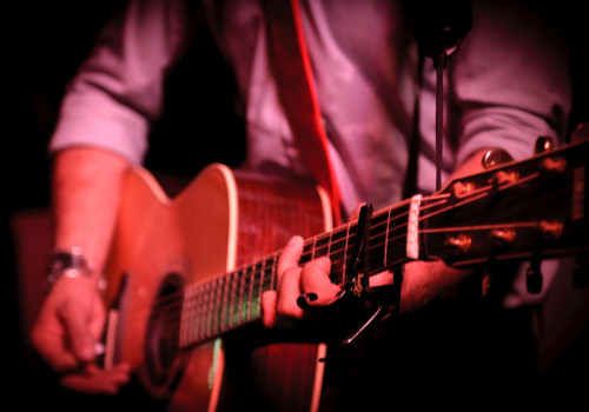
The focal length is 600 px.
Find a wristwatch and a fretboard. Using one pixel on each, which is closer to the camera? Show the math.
Wristwatch: at (67, 266), depth ≈ 88.3 cm
Fretboard: at (262, 274), depth ≈ 62.1 cm
Depths: 62.1 < 88.3
Closer to the camera: fretboard
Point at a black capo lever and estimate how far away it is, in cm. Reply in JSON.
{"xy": [358, 292], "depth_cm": 49.8}
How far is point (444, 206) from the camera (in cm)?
47.8
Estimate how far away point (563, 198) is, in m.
0.422
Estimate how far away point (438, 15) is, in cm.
49.8
